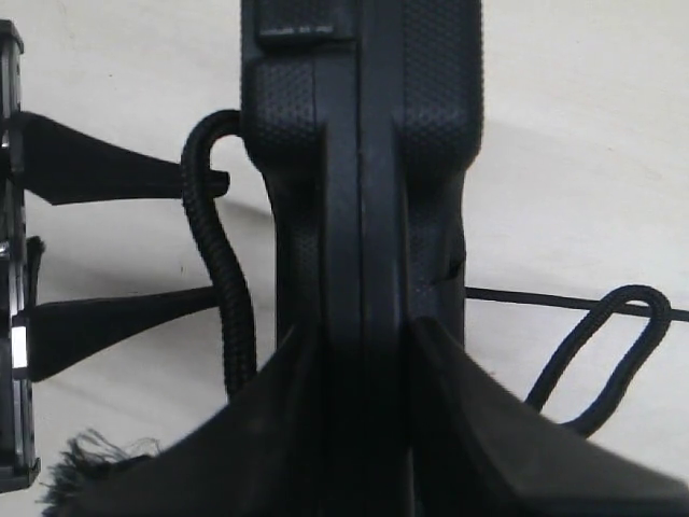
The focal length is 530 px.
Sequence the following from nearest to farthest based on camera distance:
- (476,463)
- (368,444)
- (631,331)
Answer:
(476,463), (368,444), (631,331)

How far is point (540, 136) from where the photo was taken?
338 mm

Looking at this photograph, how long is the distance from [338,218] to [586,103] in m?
0.29

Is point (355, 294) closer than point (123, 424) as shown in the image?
Yes

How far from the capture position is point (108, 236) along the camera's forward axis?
348 millimetres

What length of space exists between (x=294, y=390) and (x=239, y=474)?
0.03m

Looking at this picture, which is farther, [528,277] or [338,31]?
[528,277]

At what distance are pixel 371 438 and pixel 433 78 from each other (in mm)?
75

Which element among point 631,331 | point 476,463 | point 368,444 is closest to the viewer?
point 476,463

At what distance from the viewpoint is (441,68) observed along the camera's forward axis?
0.374ft

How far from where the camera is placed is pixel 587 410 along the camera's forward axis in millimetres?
320

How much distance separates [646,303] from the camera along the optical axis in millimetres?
324

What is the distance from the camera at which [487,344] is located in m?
0.33

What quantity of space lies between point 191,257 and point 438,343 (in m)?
0.27

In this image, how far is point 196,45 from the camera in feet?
1.17

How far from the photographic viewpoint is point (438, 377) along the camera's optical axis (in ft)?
0.28

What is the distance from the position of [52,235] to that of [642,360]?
37.8cm

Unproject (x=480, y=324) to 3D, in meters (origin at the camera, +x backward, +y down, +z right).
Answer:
(-0.329, 0.054, 0.085)

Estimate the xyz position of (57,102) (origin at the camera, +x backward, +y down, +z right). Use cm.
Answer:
(-35.9, -9.0, -19.1)

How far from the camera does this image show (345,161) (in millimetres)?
111

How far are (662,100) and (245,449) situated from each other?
360 mm

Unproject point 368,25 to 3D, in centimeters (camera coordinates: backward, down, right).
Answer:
(-11.4, -4.6, 0.5)

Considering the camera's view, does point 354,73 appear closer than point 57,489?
Yes
